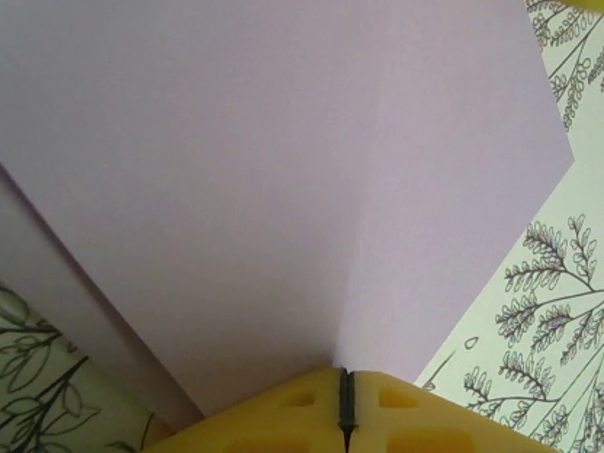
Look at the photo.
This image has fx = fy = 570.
Find the distance between the spot at x=61, y=395 and the camera.
[A] 0.105 meters [B] 0.071 meters
=> B
Using depth, how far is the paper plane at x=228, y=134 from the spot at x=177, y=269?
[A] 0.019 meters [B] 0.029 meters
=> A
What's the camera depth reading for the paper plane at x=228, y=134?
[A] 0.076 meters [B] 0.163 meters
=> A
Camera distance of the spot at x=112, y=418?
[A] 0.075 meters [B] 0.031 meters [C] 0.048 meters
=> A
Which object has the greater depth, the spot at x=405, y=150 or the spot at x=177, y=269?
[A] the spot at x=177, y=269 [B] the spot at x=405, y=150
=> B
please estimate depth for the spot at x=57, y=340
[A] 0.041 meters [B] 0.069 meters [C] 0.024 meters
=> B
What's the depth of the spot at x=203, y=150 in this frame?
[A] 0.074 meters [B] 0.040 meters [C] 0.136 meters [D] 0.022 meters
=> A
